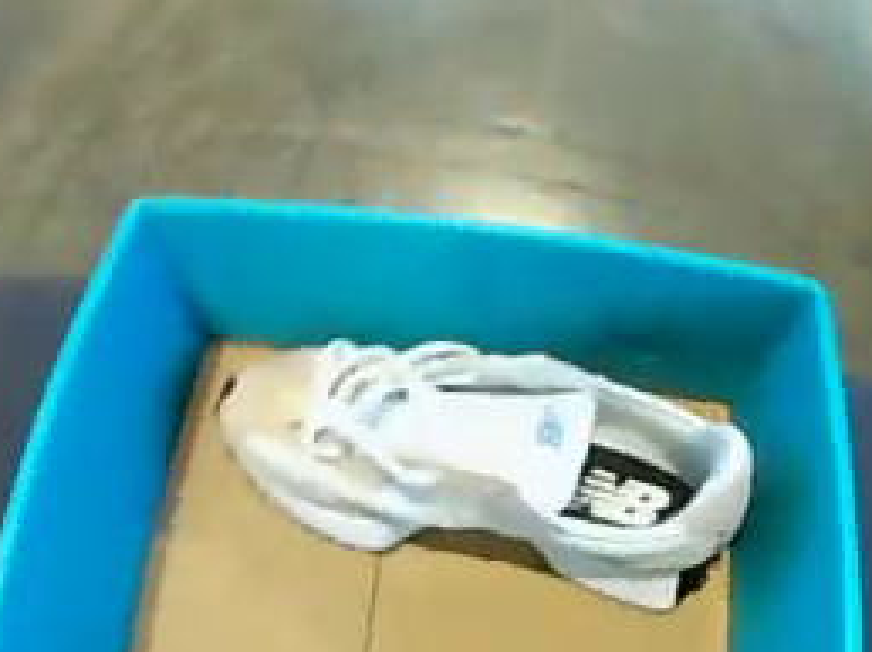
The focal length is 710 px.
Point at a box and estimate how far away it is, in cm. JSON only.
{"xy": [194, 278], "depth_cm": 37.9}
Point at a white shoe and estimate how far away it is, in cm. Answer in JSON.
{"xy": [380, 447], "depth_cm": 32.8}
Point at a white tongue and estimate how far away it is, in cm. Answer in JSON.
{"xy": [525, 440], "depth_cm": 32.9}
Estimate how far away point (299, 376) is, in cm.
36.8
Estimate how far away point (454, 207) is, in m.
1.52
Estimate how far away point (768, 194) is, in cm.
166.1
